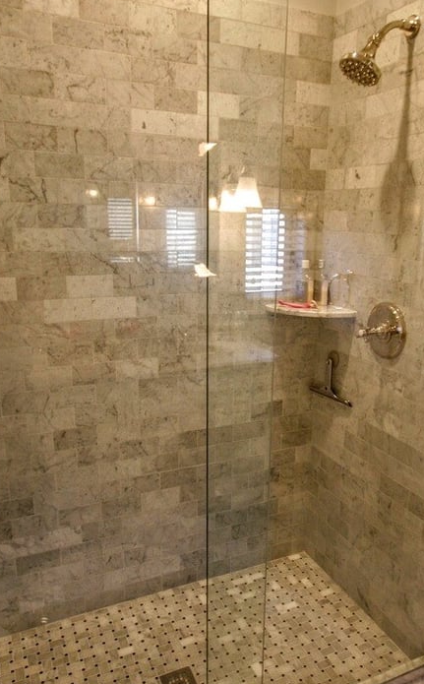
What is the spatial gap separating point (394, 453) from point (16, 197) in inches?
63.2

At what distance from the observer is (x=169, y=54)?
182 cm

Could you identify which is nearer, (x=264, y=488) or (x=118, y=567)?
(x=264, y=488)

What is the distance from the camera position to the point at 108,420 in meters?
1.98

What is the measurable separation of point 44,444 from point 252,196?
1153 mm

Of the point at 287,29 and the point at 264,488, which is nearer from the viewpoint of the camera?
the point at 264,488

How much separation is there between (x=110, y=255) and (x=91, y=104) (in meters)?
0.50

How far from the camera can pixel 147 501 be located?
210cm

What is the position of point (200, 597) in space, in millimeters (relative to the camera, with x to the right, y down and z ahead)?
(-49, 1101, 2183)

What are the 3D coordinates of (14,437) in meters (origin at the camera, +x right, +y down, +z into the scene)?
(-0.71, 0.35, 1.86)

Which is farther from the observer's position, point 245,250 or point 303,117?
point 303,117

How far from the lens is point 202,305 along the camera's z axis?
2004 millimetres

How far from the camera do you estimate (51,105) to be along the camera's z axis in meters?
1.71

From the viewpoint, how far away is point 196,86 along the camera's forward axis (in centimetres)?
186

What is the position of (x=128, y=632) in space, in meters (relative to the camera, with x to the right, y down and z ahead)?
(-0.33, 1.14, 2.00)

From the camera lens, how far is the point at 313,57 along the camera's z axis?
2.07 meters

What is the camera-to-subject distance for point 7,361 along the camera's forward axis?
1809mm

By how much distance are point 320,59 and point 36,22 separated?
42.6 inches

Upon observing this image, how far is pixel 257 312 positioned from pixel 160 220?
20.9 inches

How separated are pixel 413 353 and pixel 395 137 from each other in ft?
2.53

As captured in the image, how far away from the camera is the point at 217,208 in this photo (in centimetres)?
159
